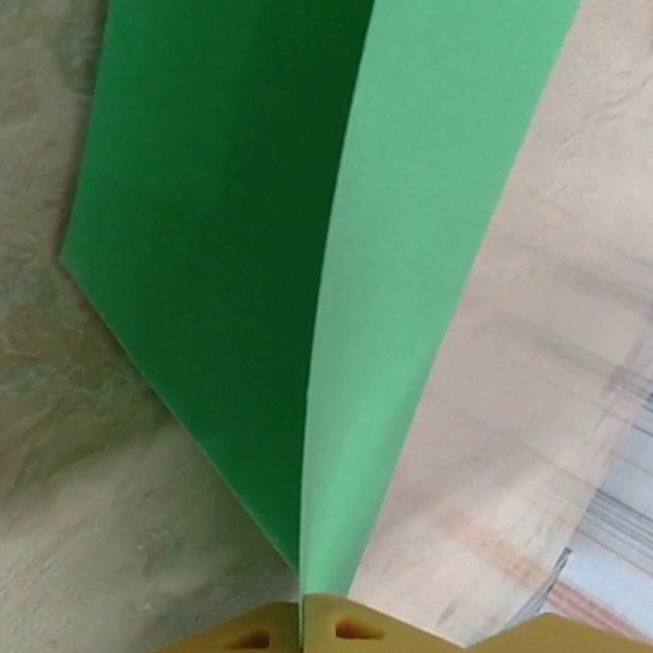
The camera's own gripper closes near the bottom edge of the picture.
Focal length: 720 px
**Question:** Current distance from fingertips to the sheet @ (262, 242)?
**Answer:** About 2.0 in from the sheet @ (262, 242).

